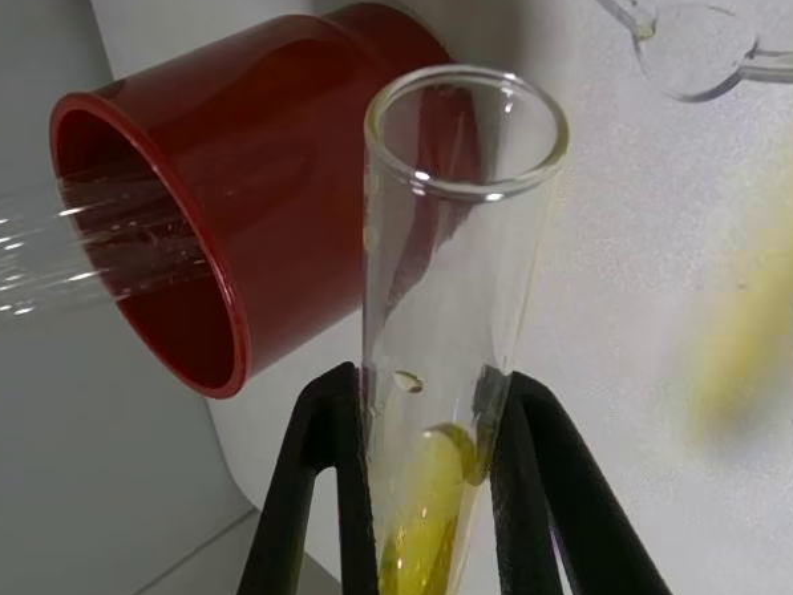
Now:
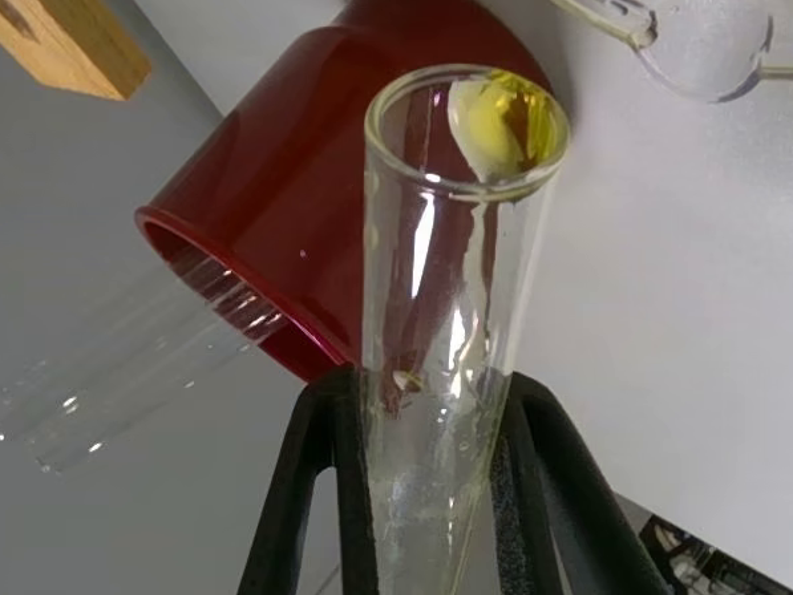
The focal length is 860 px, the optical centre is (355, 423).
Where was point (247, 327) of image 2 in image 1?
[115, 275]
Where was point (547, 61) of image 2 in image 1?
[490, 123]
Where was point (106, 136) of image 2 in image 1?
[9, 98]
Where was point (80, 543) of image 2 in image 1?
out of view
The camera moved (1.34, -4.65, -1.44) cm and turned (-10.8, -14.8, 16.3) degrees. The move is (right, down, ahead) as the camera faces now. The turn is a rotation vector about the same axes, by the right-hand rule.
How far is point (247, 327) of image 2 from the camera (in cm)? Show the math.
Same point in image 1: (115, 275)
Lens distortion: small
With the camera's turn undone = (115, 275) rotated by (10.8, 14.8, -16.3) degrees = (281, 156)
Parallax in y = 156 - 327 = -171 px
Pixels from centre = 156 - 423 = -267 px
Depth = (focal length * move down - pixels from centre * move ahead) / parallax = (860 * (-4.65) - (-267) * (-1.44)) / (-171) = (-3999 - 384.48) / (-171) = -4383.48 / (-171) = 25.6 cm
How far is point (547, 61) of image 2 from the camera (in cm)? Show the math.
Same point in image 1: (490, 123)
Lens distortion: small
With the camera's turn undone = (490, 123) rotated by (10.8, 14.8, -16.3) degrees = (622, -168)
Parallax in y = -168 - 61 = -229 px
Pixels from centre = -168 - 423 = -591 px
Depth = (focal length * move down - pixels from centre * move ahead) / parallax = (860 * (-4.65) - (-591) * (-1.44)) / (-229) = (-3999 - 851.04) / (-229) = -4850.04 / (-229) = 21.2 cm
